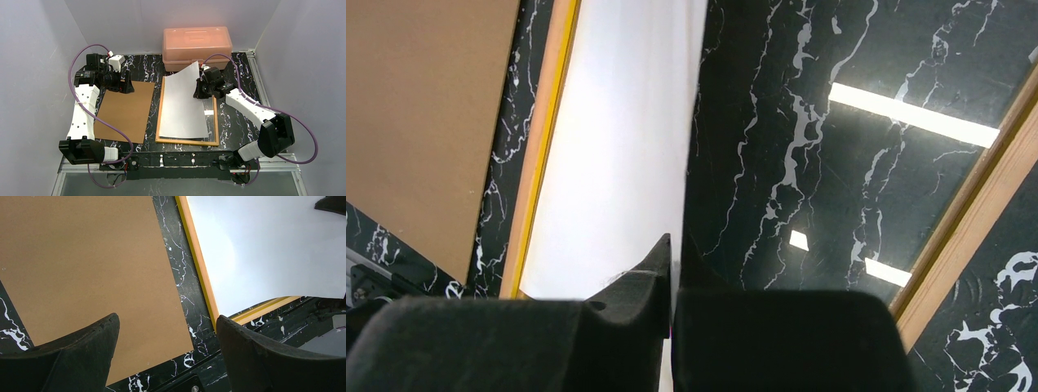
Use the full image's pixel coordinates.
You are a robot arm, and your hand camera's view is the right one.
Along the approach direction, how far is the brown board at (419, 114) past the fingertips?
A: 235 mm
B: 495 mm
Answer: A
